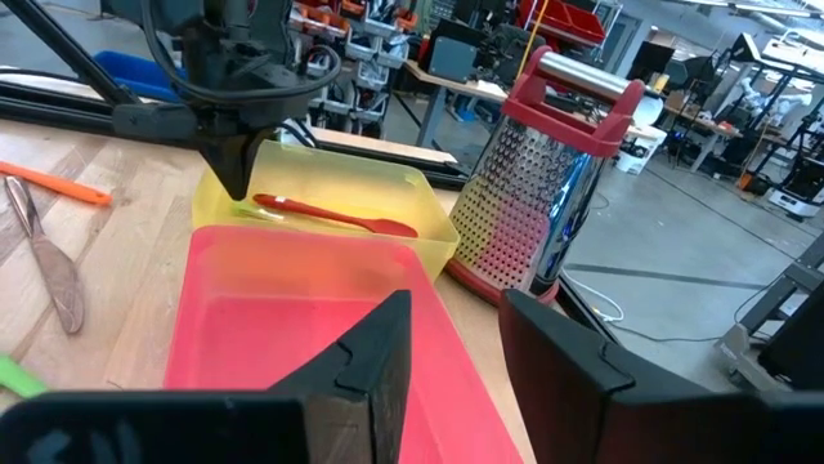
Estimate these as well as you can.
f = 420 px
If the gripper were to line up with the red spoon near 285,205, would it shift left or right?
Left
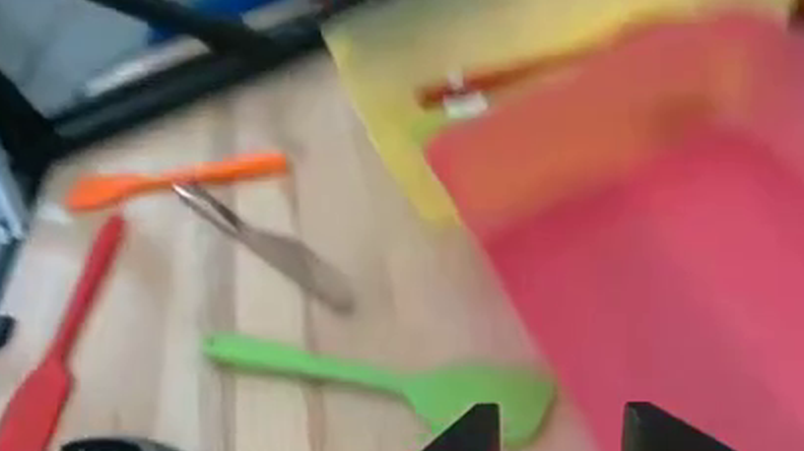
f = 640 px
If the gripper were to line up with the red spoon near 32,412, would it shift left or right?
Left
